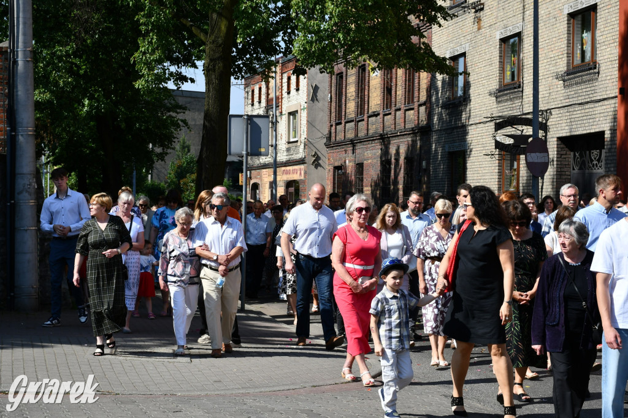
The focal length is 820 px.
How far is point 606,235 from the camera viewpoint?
207 inches

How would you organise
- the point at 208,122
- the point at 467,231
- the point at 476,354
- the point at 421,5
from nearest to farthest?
the point at 467,231 → the point at 476,354 → the point at 208,122 → the point at 421,5

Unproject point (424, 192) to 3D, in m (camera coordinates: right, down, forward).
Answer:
(3.66, -0.54, 27.20)

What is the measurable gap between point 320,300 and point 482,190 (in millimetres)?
3750

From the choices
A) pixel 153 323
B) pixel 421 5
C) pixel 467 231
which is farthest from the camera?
pixel 421 5

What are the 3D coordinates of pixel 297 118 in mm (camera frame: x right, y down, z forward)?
(-950, -5287, 47812)

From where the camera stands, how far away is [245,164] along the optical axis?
1333 cm

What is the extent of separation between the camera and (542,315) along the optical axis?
6.16 metres

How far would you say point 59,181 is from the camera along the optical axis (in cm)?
1155

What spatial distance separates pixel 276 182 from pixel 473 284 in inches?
1664

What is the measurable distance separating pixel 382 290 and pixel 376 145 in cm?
2479

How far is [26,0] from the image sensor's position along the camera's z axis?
41.2 ft

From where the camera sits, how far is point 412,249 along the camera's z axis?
10438mm

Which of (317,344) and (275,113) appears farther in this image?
(275,113)

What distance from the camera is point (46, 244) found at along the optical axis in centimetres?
1336

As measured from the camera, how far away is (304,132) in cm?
4609

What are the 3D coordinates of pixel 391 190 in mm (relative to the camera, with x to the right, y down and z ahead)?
(2865, -691, 30203)

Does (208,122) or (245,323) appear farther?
(208,122)

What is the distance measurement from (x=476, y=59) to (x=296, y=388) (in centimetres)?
1787

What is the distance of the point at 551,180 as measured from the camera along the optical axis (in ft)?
65.9

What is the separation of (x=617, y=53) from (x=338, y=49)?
5.98 metres

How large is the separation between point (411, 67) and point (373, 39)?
12.4ft

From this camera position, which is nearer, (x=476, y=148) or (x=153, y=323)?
(x=153, y=323)
